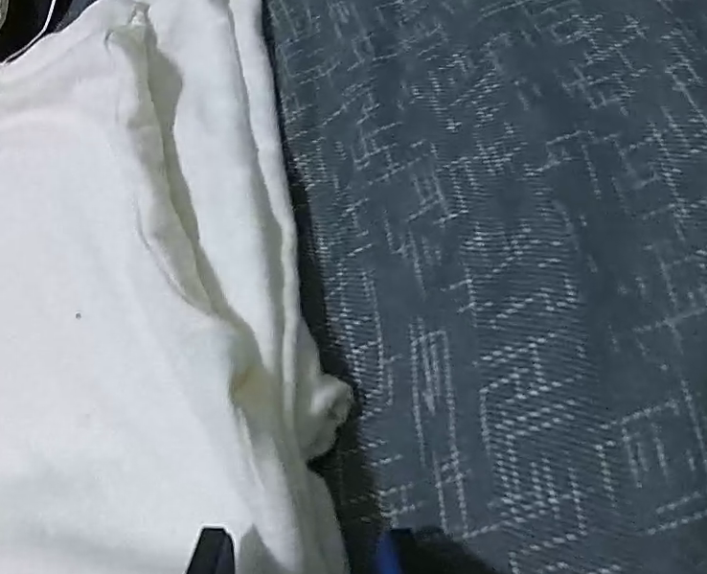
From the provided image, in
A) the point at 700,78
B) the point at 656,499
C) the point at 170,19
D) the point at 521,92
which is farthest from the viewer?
the point at 170,19

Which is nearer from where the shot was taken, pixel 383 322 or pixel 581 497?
pixel 581 497

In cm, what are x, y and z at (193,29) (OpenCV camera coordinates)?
(-7.1, -12.3, 25.1)

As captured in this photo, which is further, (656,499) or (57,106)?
(57,106)

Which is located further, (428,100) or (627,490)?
(428,100)

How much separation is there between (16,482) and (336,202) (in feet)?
0.520

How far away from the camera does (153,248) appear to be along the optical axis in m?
0.190

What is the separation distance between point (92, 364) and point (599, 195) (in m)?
0.172

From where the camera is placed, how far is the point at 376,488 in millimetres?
136

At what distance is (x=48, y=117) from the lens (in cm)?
28.5

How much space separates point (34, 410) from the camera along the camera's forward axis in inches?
8.07

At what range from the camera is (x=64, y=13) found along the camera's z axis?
1.256ft

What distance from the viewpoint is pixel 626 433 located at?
0.368 ft

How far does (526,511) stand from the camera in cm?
11.6

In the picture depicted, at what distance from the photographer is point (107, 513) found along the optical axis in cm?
16.5

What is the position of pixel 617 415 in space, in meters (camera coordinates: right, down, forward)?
(0.056, 0.025, 0.115)

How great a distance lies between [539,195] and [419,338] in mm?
48

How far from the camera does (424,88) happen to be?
0.177 meters

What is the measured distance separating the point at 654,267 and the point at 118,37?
0.258 meters

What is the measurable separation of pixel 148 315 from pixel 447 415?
10.3 cm

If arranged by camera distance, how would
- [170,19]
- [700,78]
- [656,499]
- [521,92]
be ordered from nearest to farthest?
1. [656,499]
2. [700,78]
3. [521,92]
4. [170,19]

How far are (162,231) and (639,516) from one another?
164 mm

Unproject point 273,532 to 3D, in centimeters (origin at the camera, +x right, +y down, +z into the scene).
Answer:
(-1.8, 5.5, 12.5)
